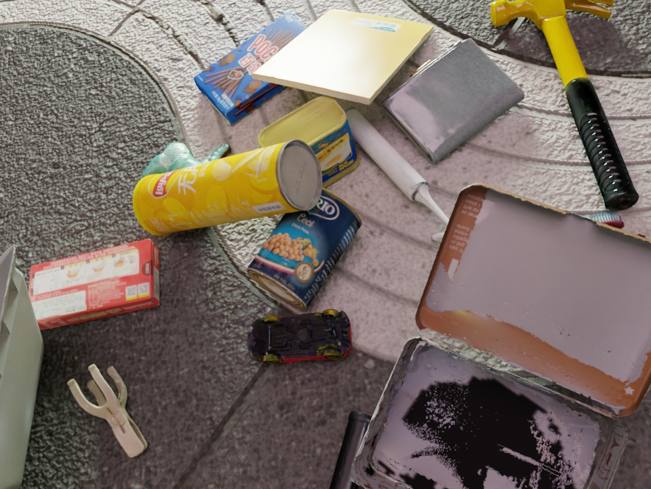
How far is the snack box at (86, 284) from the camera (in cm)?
71.2
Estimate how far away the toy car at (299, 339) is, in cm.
62.7
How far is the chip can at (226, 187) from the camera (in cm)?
65.4
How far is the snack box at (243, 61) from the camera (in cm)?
79.9
